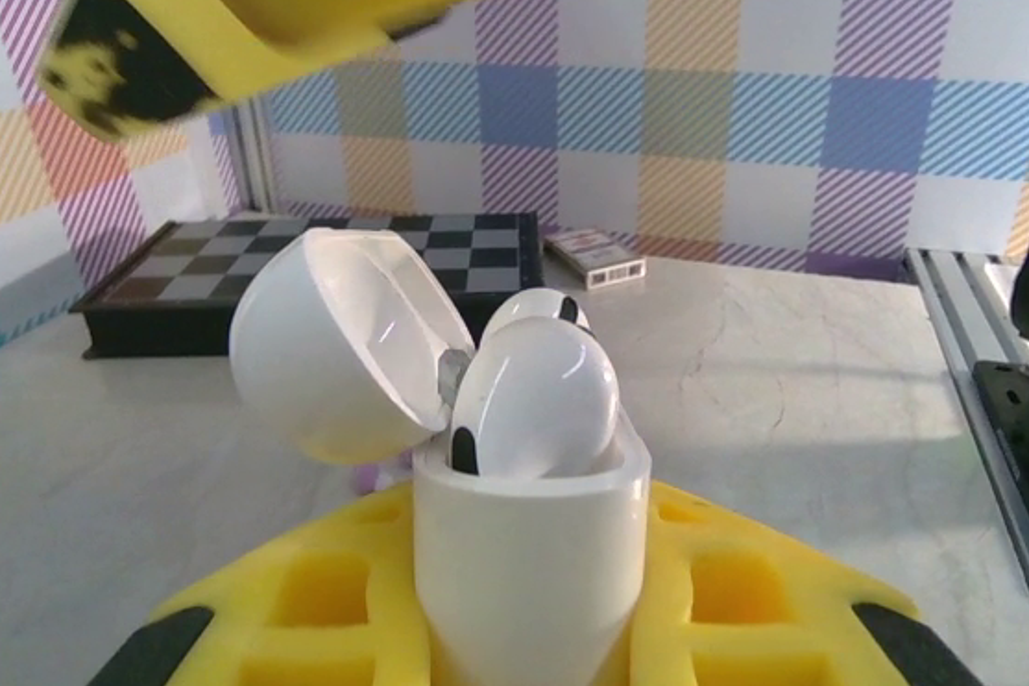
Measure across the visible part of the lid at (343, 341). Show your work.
Actual size ≈ 2.0 cm
Edge pixels: (267, 264), (435, 433)
Apparent size = √((435 − 267)² + (433 − 264)²) = 238 px
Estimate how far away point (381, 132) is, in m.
0.835
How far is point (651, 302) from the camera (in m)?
0.618
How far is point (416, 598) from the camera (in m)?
0.062
